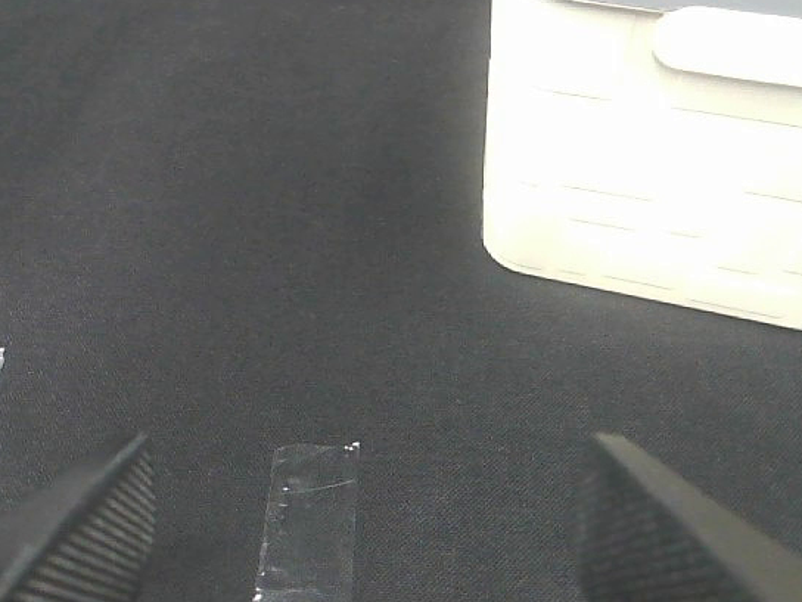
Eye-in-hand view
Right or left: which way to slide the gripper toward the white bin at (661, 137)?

right

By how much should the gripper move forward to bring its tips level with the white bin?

about 249 mm

